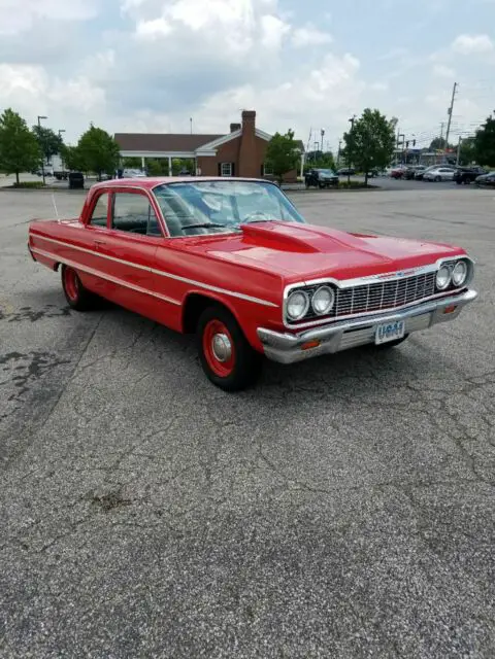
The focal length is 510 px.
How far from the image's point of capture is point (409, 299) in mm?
3822

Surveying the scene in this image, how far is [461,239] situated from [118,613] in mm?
12175

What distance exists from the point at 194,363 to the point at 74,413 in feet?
3.91

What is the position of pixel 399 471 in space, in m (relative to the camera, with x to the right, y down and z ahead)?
(0.87, 0.81, 2.93)

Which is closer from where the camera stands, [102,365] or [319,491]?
[319,491]

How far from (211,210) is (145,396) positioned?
5.91 ft

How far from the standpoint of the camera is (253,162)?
49.3 metres

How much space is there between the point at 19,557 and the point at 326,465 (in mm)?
1652

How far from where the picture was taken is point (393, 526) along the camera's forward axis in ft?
8.15

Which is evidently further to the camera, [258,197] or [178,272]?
[258,197]

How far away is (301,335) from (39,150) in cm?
4348

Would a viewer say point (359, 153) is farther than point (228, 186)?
Yes

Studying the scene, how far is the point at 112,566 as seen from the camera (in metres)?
2.25

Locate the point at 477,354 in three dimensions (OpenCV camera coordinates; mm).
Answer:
(2130, 234, 4738)

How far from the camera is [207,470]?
296 cm

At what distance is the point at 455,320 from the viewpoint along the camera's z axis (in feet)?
18.8

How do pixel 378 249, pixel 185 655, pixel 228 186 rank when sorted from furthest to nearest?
pixel 228 186, pixel 378 249, pixel 185 655

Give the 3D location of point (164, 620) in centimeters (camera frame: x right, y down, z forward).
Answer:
(-32, 113, 199)

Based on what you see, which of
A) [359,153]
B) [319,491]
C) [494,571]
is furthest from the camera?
[359,153]

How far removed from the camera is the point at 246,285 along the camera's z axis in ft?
11.1

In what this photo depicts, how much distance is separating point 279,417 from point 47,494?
5.11 feet

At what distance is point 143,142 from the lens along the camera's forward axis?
5928 centimetres

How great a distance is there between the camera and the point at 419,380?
13.6 feet
